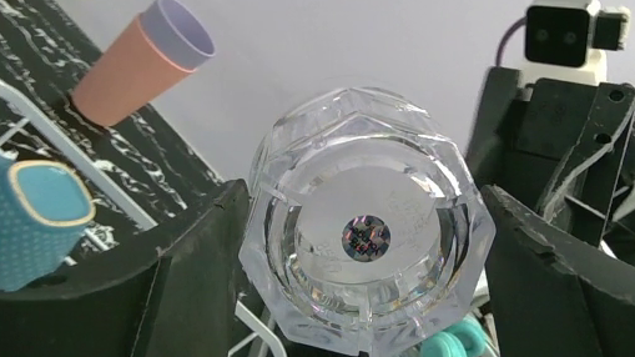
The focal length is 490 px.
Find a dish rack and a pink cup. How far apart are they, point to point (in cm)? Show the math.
Dish rack: at (25, 109), depth ≈ 33.6 cm
Pink cup: at (164, 44), depth ≈ 52.5 cm
Difference across the image ≈ 8.2 cm
Depth difference = 52.5 - 33.6 = 18.9 cm
Distance = sqrt(difference across the image^2 + depth difference^2) = sqrt(8.2^2 + 18.9^2) = 20.6 cm
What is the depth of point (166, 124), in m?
0.707
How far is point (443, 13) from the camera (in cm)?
75.9
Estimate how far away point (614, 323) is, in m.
0.072
